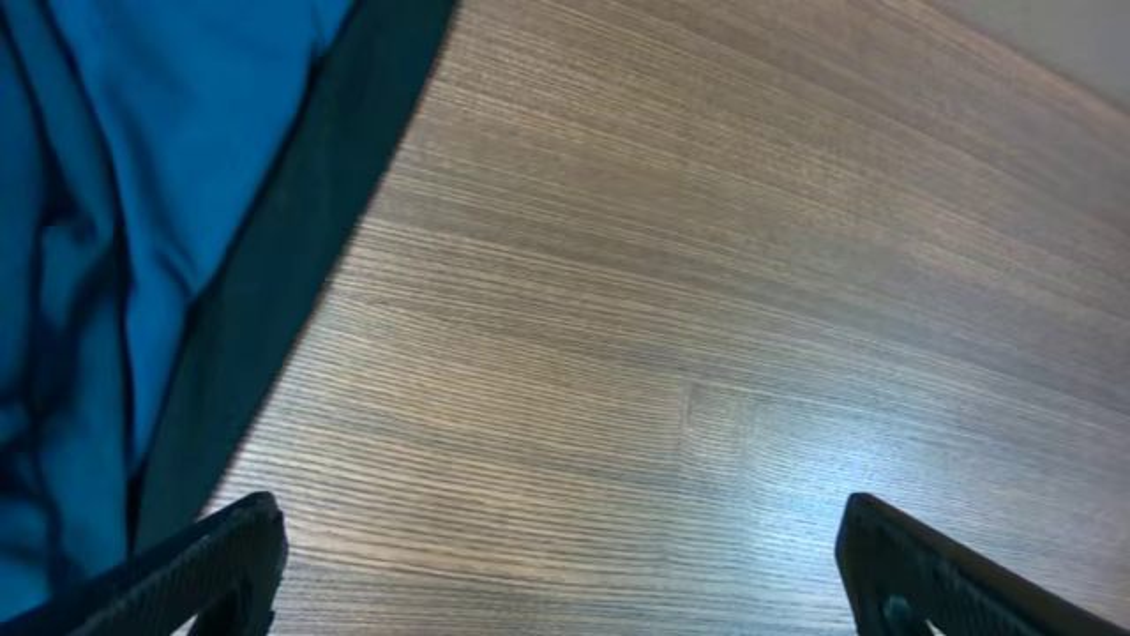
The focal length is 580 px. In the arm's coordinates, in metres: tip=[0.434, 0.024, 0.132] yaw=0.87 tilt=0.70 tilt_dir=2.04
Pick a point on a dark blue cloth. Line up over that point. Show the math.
Dark blue cloth: pixel (150, 87)
Where the gripper would land: (449, 463)
Error right in the picture ≈ -0.113 m
Error up in the picture ≈ 0.132 m
Picture right, in the arm's axes = (cos(yaw), sin(yaw)) = (cos(0.87), sin(0.87)) = (0.645, 0.764)
Picture up, in the arm's axes = (-sin(yaw), cos(yaw)) = (-0.764, 0.645)
Move = error right * picture right + error up * picture up = -0.113 * (0.645, 0.764) + 0.132 * (-0.764, 0.645) = (-0.174, -0.001) m
New position = tip + move = (0.434, 0.024) + (-0.174, -0.001) = (0.260, 0.023) m
Distance to move = sqrt((-0.174)^2 + (-0.001)^2) = 0.174 m
Already lined up (within 0.02 m)? 0.174 >= 0.02, so no
